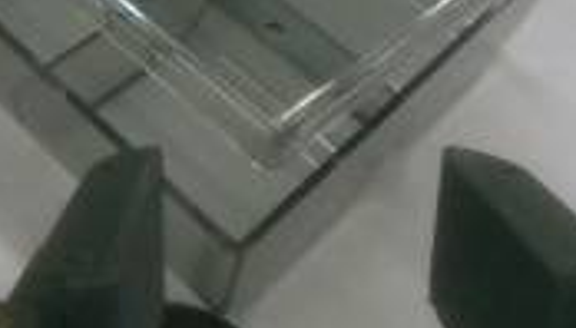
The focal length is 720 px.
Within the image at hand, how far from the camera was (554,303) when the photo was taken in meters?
0.073

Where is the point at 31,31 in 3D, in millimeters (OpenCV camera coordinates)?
(-66, -34, 181)

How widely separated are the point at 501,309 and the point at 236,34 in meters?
0.121

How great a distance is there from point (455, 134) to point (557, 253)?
0.390ft

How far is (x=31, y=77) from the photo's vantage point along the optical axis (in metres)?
0.131

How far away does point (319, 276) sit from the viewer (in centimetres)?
16.3

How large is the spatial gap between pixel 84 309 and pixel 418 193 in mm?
122

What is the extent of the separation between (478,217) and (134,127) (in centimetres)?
10.4

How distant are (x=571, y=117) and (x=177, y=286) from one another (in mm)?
119

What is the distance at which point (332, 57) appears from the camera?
0.621ft

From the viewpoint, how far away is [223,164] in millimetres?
172

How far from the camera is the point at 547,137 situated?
19.7 cm

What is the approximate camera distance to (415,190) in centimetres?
18.0

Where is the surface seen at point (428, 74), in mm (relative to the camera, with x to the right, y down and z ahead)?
(27, -17, 140)

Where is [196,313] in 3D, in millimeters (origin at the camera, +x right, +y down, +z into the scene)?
(-19, 31, 149)

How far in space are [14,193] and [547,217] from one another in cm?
11.9

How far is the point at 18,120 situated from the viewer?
0.537ft

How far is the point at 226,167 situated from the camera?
172 millimetres
